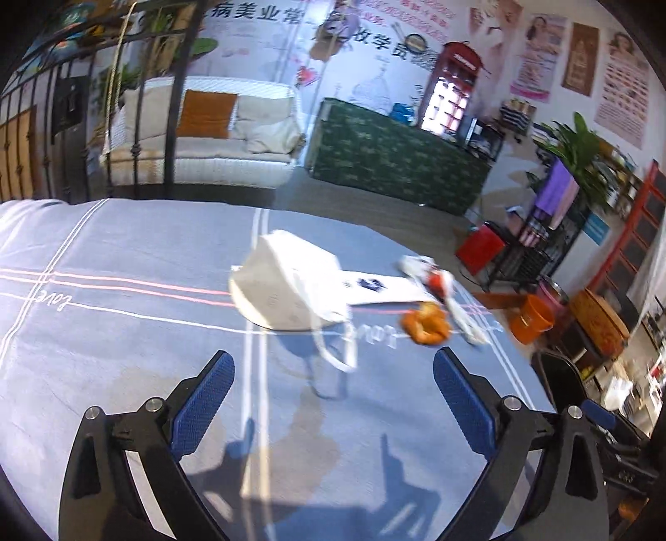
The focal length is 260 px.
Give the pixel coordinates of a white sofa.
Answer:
(207, 137)

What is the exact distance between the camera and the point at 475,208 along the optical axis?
2600 millimetres

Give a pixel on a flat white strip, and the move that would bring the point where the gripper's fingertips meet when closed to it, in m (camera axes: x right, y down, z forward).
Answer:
(374,289), offset (0.046, -0.025, 0.159)

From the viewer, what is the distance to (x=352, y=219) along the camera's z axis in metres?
1.650

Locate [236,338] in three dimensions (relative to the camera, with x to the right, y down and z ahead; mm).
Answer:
(-84, 50, 205)

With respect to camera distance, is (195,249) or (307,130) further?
(307,130)

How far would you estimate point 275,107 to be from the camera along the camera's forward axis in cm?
130.8

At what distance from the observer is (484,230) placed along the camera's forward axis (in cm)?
156.8

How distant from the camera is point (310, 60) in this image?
167.2 cm

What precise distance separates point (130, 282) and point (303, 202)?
1.544 m

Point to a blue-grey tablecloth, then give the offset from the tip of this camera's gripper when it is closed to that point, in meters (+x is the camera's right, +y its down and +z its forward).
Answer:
[124,354], offset (-0.170, 0.026, 0.019)

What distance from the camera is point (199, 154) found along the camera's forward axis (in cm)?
97.5

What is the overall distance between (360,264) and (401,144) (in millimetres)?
2134

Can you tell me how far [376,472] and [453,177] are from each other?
2773 mm

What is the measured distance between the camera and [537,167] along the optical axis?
1757 millimetres

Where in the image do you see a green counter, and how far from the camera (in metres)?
[396,162], 2.114 metres

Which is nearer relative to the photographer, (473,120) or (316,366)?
(316,366)

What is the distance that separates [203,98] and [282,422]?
5.815ft

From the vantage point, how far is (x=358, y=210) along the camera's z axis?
5.926 feet

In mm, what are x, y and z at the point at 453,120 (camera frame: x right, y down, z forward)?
(1333, -1791, 2226)

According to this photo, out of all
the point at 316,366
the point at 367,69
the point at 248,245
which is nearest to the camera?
the point at 316,366
